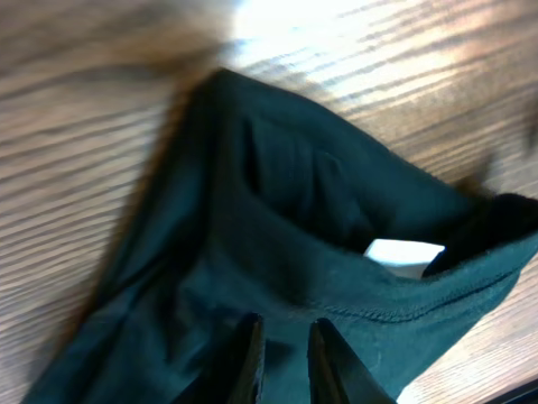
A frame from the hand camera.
1. Would a 0.03 m advance of the TCP along its approach vector fall short of the dark fabric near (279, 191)? Return a boolean.
True
2. Q: lateral offset of the dark fabric from the end effector's fingertips. I need it in meters.
0.003 to the left
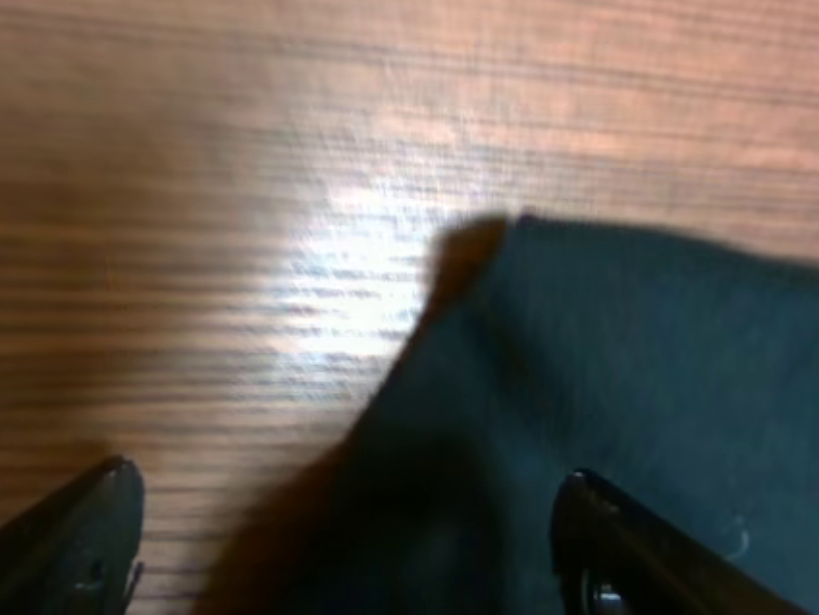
3. Would a 0.02 m advance of the TCP along its approach vector fall short of the black fabric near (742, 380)? Return a boolean.
True
4. Q: lateral offset of the black fabric from the end effector's fingertips. I need it in meters.
0.082 to the right
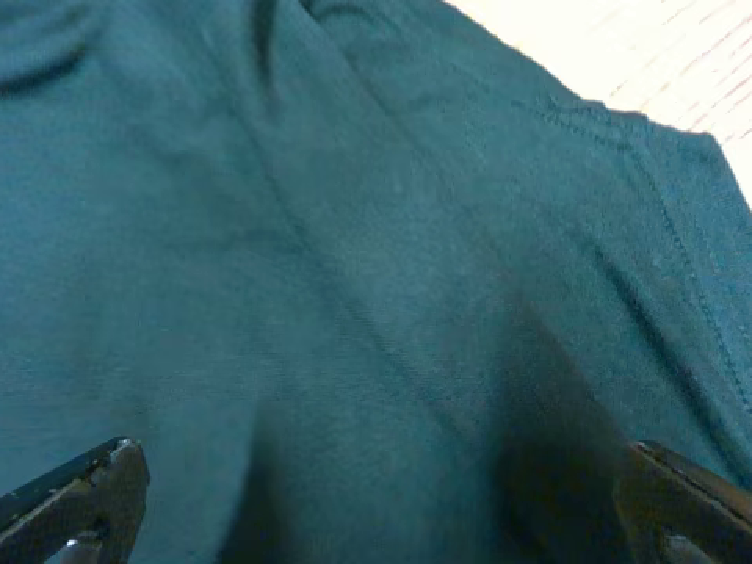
5. Would a 0.11 m advance of the TCP along its approach vector fall short of the black fabric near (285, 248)? Return a boolean.
False
6. Q: lateral offset of the black fabric from the end effector's fingertips. I need it in meters.
0.031 to the left
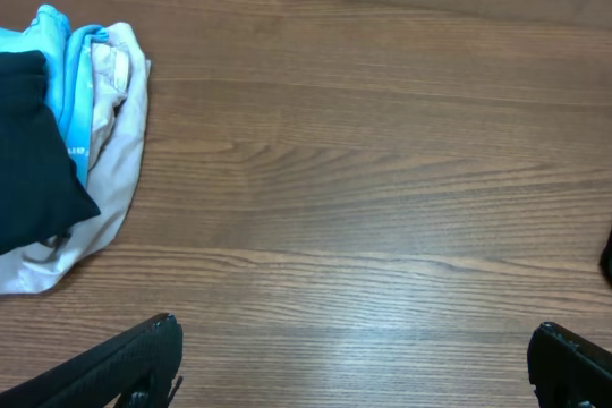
7. Would a 0.2 m advance of the TCP along its approach vector fall short of the black fabric near (43, 202)? Return a boolean.
False
8. Q: lateral offset of the black fabric near (43, 202) from the end effector's fingertips. I need it in meters.
0.218 to the left
